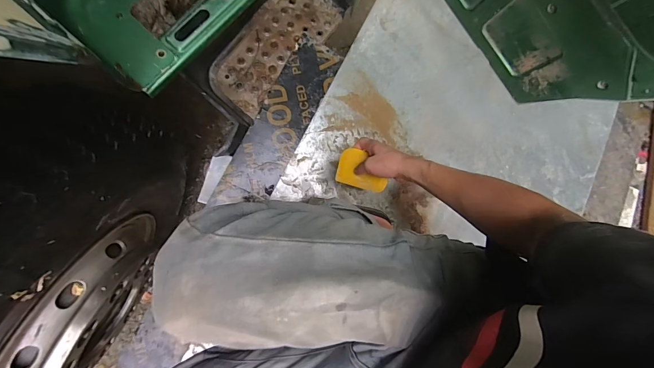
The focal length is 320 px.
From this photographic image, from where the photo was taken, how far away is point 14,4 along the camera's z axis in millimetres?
281

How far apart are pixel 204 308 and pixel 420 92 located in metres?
0.712

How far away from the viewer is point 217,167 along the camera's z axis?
2.387 ft

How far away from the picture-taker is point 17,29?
265 millimetres

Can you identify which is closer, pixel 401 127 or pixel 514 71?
pixel 514 71

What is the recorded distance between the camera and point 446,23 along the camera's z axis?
84.2 centimetres

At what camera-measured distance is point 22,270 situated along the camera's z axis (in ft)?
1.723

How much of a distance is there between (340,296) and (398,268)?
0.239ft

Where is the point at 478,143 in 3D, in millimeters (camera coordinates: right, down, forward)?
(413, -110, 843)

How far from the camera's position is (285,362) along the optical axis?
484 mm

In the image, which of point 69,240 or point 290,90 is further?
point 290,90

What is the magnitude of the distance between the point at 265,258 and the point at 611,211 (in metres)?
1.085

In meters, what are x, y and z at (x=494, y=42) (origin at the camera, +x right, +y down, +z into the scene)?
(0.335, -0.283, 0.618)

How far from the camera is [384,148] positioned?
0.549m

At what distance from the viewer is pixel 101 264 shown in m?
0.793

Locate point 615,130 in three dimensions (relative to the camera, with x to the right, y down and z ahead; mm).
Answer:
(886, -163, 931)

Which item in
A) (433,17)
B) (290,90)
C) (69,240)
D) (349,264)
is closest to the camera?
(349,264)

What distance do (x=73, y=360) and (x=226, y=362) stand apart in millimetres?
503

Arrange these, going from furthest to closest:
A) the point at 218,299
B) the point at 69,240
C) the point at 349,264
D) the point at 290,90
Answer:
1. the point at 290,90
2. the point at 69,240
3. the point at 349,264
4. the point at 218,299

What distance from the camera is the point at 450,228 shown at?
0.782 meters

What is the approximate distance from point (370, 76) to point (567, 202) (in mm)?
676

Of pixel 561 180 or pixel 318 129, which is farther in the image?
pixel 561 180

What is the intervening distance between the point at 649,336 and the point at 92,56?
1.612 ft
